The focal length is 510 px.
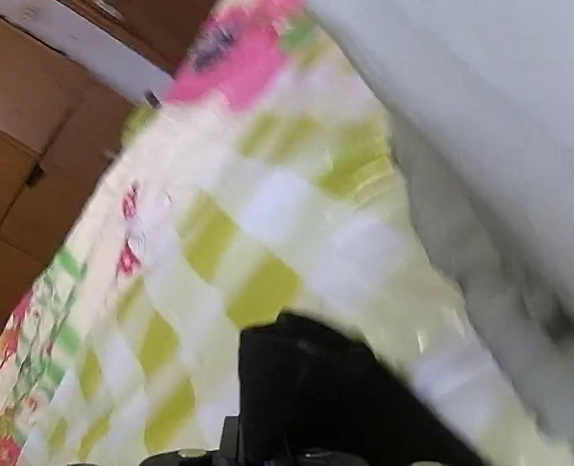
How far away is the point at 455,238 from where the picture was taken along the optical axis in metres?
0.170

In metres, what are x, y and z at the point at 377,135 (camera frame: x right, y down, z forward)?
(0.064, -0.069, 0.357)

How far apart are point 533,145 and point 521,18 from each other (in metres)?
0.065

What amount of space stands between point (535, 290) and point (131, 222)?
2.140 ft

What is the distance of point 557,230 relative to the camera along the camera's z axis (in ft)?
0.368

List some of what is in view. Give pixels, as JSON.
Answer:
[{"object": "pants", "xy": [309, 383]}]

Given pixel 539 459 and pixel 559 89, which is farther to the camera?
pixel 539 459

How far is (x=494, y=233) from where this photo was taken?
0.488 ft

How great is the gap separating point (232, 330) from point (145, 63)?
263.0 centimetres

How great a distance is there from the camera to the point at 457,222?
169mm

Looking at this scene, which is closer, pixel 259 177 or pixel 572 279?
pixel 572 279

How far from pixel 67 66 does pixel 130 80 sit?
0.618 meters

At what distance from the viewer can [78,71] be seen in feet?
6.885

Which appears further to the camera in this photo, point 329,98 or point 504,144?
point 329,98

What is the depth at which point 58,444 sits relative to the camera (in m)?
0.567

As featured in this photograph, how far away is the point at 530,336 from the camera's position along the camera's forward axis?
0.463 ft

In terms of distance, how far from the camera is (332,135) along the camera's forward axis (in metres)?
0.402

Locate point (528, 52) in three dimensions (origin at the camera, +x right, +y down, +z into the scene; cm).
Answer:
(7.8, -6.0, 14.7)
